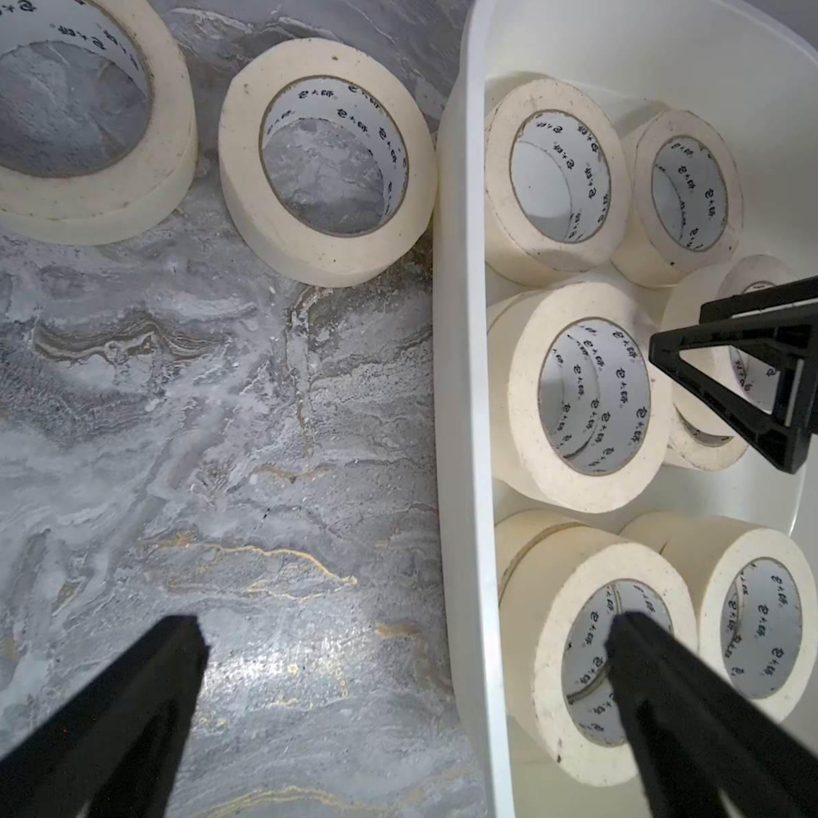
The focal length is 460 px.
Q1. What left/right and up/down correction puts the roll located at (313,78) dead ahead of the jaws (m)?
A1. 0.048 m to the left, then 0.113 m up

Q2. Project the fingertip-to-roll located at (313,78) vector onto the approach axis: how long is it (m)?
A2. 0.217 m

